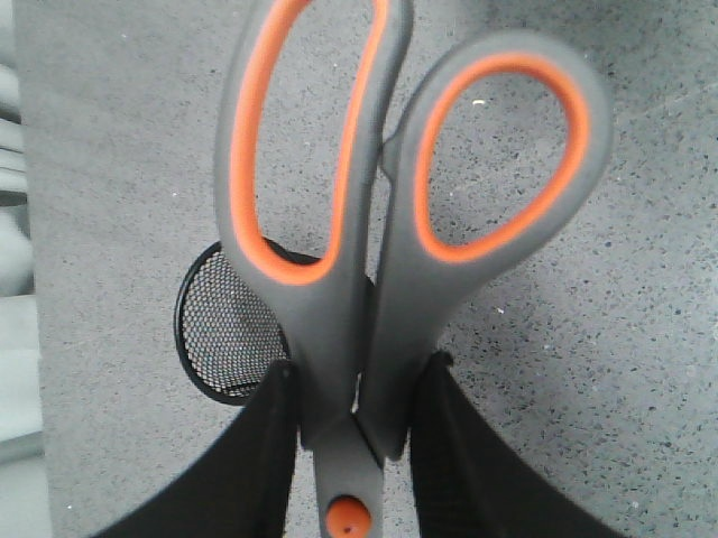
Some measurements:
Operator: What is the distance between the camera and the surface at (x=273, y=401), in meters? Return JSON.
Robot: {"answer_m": 0.093}
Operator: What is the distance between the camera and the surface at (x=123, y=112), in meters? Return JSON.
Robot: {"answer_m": 0.510}
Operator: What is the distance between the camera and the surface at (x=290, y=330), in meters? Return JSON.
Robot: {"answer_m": 0.116}
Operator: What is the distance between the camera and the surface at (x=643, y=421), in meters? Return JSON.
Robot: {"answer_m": 0.281}
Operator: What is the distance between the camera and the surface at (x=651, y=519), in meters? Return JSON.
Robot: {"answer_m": 0.274}
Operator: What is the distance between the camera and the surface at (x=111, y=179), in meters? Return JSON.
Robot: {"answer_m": 0.503}
